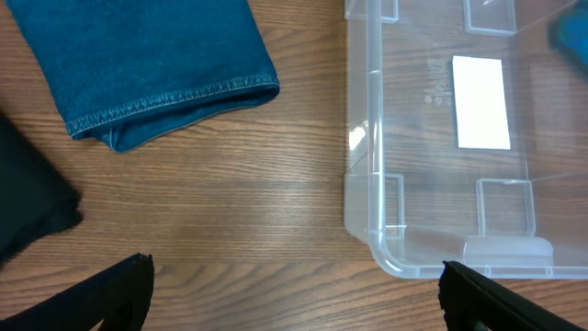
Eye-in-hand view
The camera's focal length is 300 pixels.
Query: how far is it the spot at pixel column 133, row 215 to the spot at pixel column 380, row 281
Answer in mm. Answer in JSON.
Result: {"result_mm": 284}
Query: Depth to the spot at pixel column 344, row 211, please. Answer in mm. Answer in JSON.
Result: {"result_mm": 347}
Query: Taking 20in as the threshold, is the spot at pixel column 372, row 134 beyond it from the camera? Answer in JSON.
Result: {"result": false}
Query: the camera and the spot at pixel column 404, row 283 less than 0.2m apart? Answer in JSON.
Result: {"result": false}
